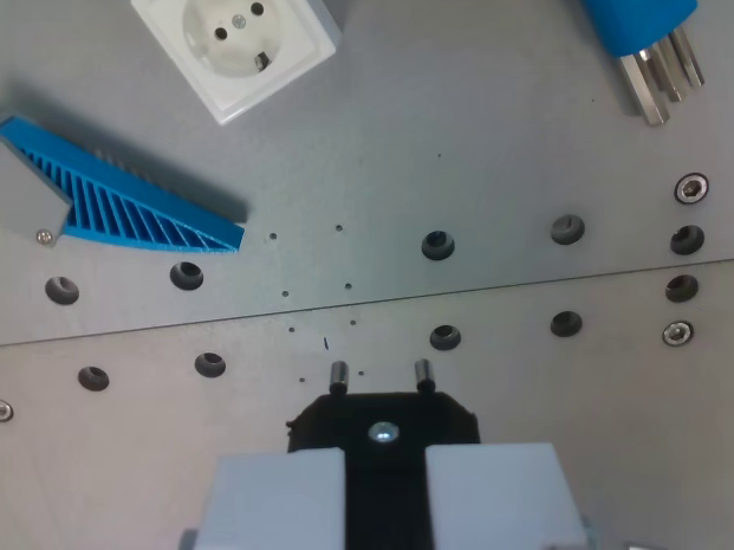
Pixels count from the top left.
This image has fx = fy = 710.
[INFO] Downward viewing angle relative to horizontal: 62 degrees
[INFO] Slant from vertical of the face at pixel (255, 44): 83 degrees
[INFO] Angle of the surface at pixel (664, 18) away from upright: 79 degrees
